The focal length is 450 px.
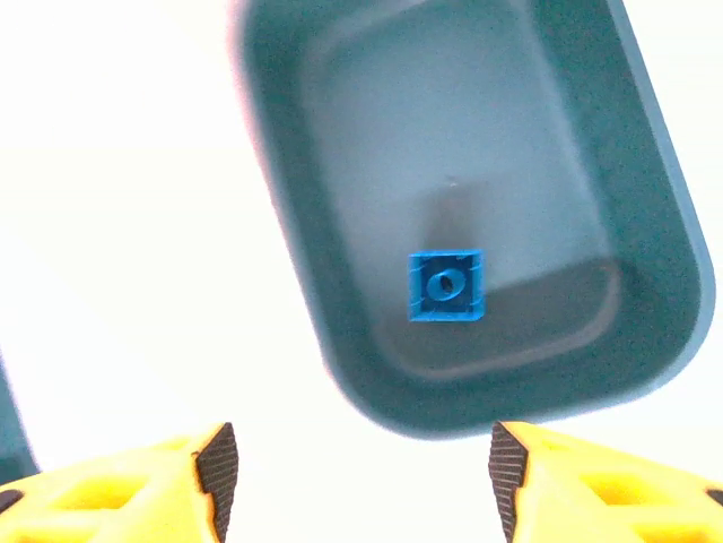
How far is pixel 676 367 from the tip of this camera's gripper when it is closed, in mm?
143

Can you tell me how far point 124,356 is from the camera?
0.975 ft

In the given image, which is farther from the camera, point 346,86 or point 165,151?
point 165,151

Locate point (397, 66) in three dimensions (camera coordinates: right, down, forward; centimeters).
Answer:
(2.1, -12.2, 25.8)

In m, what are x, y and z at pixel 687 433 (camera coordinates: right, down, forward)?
(0.169, 0.082, 0.229)

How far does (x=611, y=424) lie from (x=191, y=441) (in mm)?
233

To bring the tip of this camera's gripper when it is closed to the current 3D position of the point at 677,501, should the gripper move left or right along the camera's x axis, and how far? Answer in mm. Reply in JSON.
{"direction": "right", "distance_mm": 43}

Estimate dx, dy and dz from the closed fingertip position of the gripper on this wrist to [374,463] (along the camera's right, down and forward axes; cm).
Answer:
(0.7, 7.6, 17.1)

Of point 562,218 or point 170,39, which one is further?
point 170,39

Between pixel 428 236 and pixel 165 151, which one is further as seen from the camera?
pixel 165 151

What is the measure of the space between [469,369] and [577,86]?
0.156 meters

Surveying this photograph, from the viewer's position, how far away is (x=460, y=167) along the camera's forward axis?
0.823 feet

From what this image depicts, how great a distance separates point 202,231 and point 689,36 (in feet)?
0.968

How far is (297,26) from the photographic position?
0.240 m

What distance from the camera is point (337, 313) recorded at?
0.230m

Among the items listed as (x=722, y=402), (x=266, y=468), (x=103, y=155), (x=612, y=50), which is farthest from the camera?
(x=103, y=155)

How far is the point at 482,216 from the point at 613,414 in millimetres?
128

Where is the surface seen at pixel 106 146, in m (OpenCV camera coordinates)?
(-0.173, -0.088, 0.299)

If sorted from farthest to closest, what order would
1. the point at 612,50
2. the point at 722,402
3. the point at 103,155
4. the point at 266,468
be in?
the point at 103,155 → the point at 266,468 → the point at 722,402 → the point at 612,50

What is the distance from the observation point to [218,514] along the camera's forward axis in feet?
0.273

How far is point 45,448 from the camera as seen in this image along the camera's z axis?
12.40 inches

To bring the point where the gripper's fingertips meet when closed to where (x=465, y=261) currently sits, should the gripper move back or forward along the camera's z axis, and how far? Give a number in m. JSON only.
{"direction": "forward", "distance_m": 0.121}

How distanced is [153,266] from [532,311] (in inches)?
9.39

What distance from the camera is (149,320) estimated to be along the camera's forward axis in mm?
293

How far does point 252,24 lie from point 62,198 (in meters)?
0.192

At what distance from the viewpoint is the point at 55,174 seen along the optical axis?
1.016ft

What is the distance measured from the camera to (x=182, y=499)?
2.64 inches
